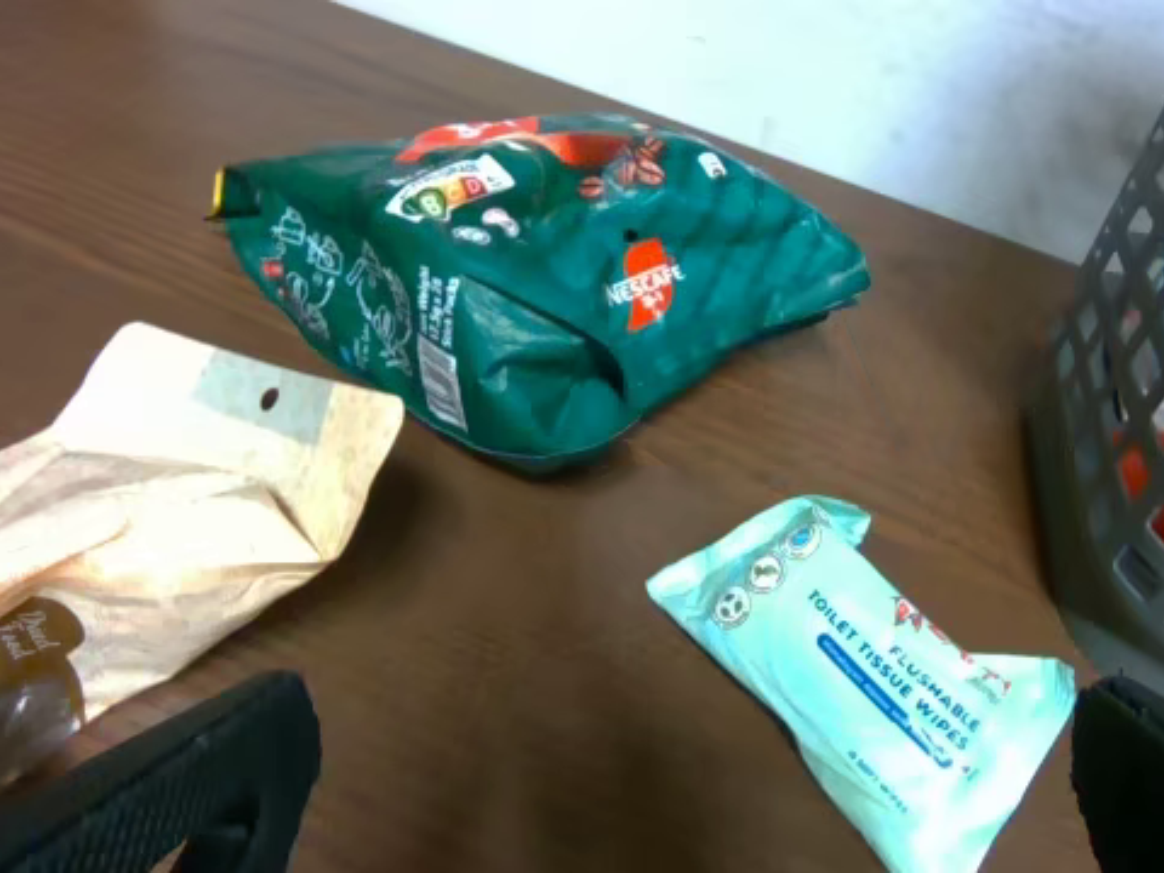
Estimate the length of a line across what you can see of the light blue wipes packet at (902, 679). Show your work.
Physical size ~ 11.6 cm
Edge pixels: (758, 514), (1013, 806)
Size in the image = sqrt((1013 - 758)**2 + (806 - 514)**2) = 388 px
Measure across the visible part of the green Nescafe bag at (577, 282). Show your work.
Physical size ~ 22.9 cm
Edge pixels: (305, 333), (841, 234)
Size in the image = sqrt((841 - 305)**2 + (333 - 234)**2) = 545 px
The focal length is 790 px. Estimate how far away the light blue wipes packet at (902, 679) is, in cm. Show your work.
Depth = focal length * physical size / size in the image = 790 * 11.6 / 388 = 23.6 cm
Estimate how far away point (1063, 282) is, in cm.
56.4
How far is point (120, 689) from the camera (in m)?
0.207
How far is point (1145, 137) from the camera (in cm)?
53.6
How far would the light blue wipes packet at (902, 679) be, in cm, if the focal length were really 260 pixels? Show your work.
Depth = focal length * physical size / size in the image = 260 * 11.6 / 388 = 7.8 cm
